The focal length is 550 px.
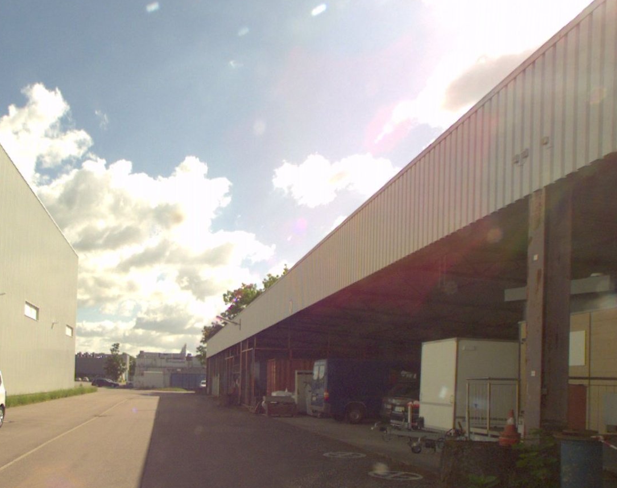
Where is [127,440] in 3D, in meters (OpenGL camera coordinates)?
(-4.44, -4.68, -12.58)

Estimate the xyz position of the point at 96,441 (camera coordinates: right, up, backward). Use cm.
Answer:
(-509, -460, -1217)

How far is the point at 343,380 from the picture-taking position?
19.8m

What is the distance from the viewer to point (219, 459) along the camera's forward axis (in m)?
9.92

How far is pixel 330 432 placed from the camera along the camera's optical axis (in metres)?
15.7

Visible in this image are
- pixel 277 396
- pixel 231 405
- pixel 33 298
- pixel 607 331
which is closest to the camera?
pixel 607 331

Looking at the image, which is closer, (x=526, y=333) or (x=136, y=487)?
(x=136, y=487)

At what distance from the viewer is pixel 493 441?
7659mm

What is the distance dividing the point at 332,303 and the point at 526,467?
21.0m

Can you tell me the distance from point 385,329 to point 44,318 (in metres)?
25.4

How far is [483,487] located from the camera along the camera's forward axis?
6.72m

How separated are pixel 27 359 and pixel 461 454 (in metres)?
34.9

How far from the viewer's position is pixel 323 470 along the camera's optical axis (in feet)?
29.9

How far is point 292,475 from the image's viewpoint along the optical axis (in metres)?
8.44

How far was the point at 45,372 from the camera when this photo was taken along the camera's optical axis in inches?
1572

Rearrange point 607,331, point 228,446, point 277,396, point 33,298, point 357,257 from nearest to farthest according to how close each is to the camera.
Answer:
1. point 607,331
2. point 228,446
3. point 357,257
4. point 277,396
5. point 33,298

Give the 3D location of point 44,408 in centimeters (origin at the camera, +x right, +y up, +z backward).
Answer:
(-1256, -743, -2362)

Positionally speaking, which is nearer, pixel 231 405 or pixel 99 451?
pixel 99 451

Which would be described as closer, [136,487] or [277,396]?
[136,487]

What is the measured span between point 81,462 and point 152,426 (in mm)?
7792

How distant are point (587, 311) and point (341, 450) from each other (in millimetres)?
5049

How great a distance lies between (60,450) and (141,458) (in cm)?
222

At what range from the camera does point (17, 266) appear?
3279 cm
